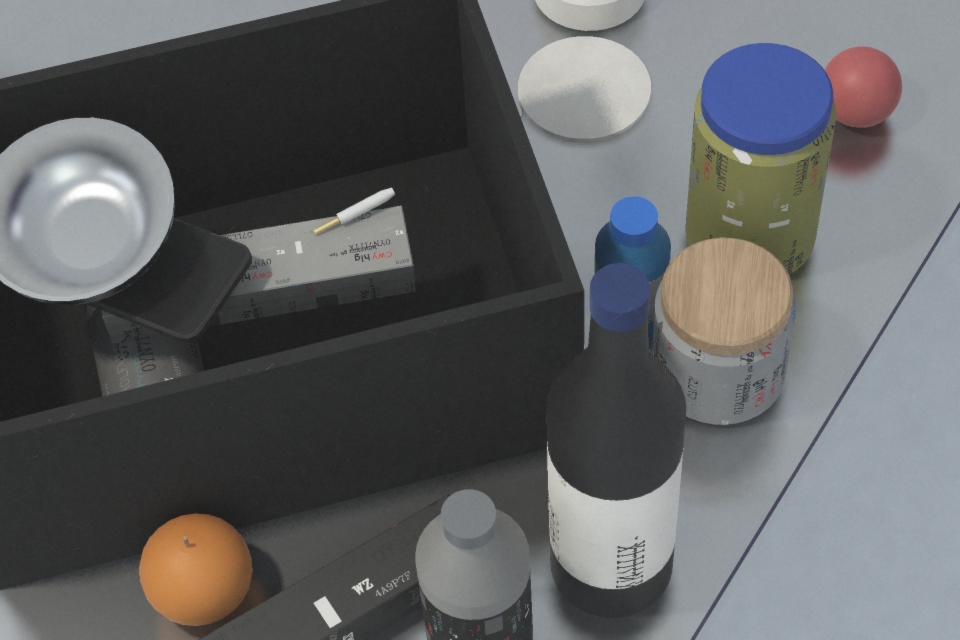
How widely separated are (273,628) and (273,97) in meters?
0.358

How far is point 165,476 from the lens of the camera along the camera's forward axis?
1.196 m

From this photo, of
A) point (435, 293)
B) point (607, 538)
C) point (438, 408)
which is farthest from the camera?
point (435, 293)

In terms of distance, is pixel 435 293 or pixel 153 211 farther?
pixel 435 293

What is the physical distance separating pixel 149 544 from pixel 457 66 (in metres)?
0.385

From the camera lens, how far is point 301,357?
1.137 meters

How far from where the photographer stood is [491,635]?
3.752 feet

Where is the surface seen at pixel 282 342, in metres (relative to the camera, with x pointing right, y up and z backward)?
(-0.132, -0.015, -1.343)

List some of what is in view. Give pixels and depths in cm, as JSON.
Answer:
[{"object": "ball", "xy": [864, 86], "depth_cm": 138.3}]

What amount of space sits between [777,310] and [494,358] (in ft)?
0.592

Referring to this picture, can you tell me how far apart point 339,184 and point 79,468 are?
0.336m

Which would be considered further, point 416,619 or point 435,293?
point 435,293

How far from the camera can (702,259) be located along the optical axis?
1.253m

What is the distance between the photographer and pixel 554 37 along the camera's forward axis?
148.5 cm

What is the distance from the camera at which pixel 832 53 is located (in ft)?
4.809

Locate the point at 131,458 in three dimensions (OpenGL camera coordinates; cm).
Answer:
(-20.3, -8.1, -117.0)

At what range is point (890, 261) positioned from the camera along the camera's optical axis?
1362mm

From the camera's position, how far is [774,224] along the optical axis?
4.248 feet
